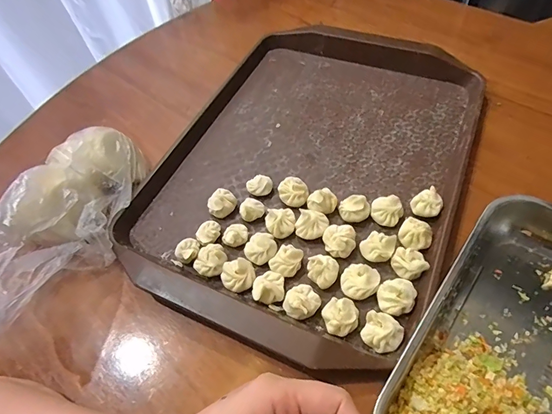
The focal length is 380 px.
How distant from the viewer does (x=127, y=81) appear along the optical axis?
1.726 ft

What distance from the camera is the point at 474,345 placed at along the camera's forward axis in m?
0.296

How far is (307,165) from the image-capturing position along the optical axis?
1.355 ft

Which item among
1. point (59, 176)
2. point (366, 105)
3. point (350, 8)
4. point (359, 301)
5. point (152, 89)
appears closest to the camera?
point (359, 301)

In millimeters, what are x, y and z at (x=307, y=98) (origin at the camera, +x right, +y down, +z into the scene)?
(41, -139, 480)

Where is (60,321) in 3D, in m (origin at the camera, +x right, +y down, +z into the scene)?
(-0.195, 0.103, 0.339)

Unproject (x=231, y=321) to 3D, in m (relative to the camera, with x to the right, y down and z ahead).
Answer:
(-0.035, 0.090, 0.294)

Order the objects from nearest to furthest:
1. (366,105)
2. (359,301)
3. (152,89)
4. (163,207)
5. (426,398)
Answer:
1. (426,398)
2. (359,301)
3. (163,207)
4. (366,105)
5. (152,89)

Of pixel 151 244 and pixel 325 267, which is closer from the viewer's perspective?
pixel 325 267

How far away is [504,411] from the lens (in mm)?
260

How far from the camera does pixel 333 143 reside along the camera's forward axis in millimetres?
427

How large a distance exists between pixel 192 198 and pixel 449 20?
1.620ft

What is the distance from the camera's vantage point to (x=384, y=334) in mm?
290

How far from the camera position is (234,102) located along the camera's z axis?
0.485m

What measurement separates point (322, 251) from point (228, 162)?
15.6cm

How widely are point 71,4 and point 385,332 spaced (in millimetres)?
1648

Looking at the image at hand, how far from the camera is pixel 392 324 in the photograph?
29.2cm

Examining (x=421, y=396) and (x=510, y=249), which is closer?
(x=421, y=396)

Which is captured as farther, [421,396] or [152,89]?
[152,89]

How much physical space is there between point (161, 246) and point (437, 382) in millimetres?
265

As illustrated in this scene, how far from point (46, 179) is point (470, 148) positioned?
0.422m

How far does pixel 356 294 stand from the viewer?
314 millimetres

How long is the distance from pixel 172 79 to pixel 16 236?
317mm
